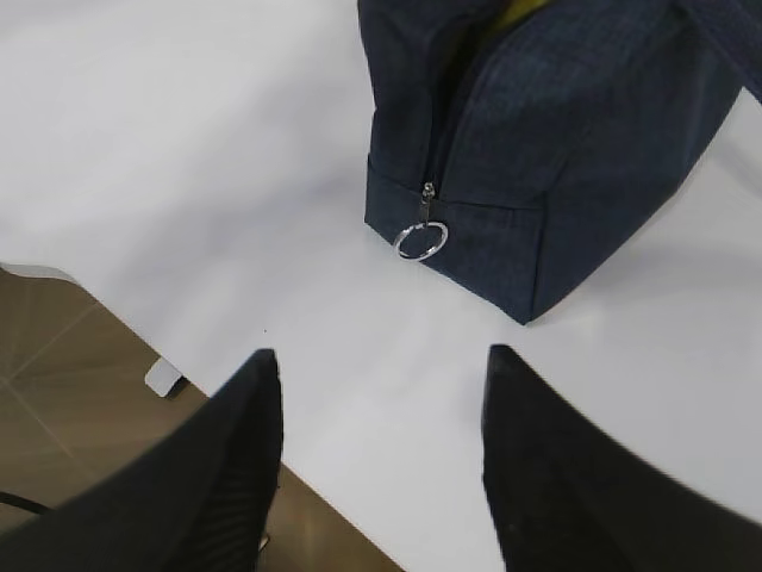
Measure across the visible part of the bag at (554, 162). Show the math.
Actual size ≈ 16.2 cm
Edges: (368, 162), (694, 162)
Size in pixels = 694 - 368 = 326 px
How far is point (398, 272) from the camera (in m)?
0.38
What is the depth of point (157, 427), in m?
1.25
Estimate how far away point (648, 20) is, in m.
0.21
